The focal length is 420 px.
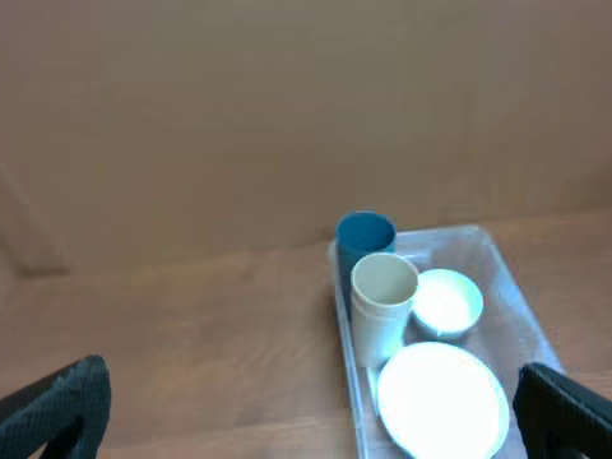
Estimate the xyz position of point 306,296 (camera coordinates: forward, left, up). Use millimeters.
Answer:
(798, -2, -129)

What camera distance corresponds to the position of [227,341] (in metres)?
0.738

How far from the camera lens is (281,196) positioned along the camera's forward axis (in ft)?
2.650

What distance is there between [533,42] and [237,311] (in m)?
0.686

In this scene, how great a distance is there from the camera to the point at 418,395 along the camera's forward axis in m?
0.624

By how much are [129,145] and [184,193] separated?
12.6cm

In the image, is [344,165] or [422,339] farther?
[344,165]

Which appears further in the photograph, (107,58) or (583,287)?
(583,287)

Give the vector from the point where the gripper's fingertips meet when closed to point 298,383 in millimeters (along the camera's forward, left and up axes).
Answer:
(575, 13, -215)

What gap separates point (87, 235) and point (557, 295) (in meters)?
0.908

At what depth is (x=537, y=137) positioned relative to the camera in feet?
2.565

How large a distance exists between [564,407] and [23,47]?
2.377ft

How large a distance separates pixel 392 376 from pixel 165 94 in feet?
1.839

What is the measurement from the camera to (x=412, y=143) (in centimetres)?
75.7

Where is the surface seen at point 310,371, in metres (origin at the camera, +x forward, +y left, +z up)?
(0.684, -0.008, -0.235)

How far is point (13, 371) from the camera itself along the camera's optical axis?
719 millimetres

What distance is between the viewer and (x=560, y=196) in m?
0.899

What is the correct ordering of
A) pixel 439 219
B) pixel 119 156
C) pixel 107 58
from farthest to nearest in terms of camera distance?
pixel 439 219 → pixel 119 156 → pixel 107 58

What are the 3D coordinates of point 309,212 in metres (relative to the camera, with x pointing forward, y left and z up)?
(0.842, -0.007, 0.035)

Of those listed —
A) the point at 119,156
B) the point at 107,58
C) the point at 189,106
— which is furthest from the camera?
the point at 119,156

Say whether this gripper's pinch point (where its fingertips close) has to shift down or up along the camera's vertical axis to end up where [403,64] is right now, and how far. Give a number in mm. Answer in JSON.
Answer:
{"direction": "up", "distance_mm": 296}

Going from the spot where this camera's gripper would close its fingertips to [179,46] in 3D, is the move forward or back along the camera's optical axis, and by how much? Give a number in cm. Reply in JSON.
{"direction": "forward", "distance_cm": 50.3}

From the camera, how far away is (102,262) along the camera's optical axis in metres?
0.871

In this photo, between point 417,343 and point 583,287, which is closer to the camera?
point 417,343

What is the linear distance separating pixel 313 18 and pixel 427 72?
0.208 metres

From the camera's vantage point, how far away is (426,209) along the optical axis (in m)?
0.878

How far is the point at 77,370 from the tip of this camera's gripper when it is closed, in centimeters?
5.0
